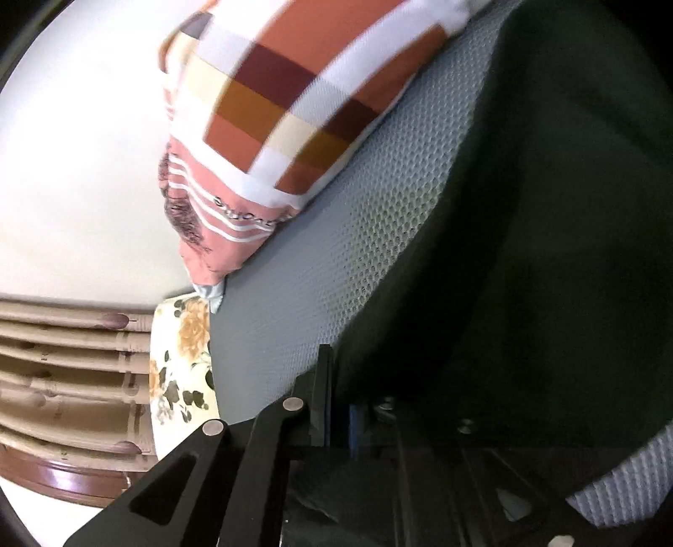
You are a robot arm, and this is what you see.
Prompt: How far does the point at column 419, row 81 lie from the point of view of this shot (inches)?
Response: Around 5.2in.

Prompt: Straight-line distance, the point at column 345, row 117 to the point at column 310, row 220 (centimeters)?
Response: About 11.1cm, straight-line.

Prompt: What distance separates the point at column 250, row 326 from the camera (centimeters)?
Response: Close to 36.6cm.

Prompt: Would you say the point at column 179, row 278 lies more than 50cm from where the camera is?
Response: Yes

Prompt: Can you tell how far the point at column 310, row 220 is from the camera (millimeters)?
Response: The point at column 310, row 220 sits about 239mm away.

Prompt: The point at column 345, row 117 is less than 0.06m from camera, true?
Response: No

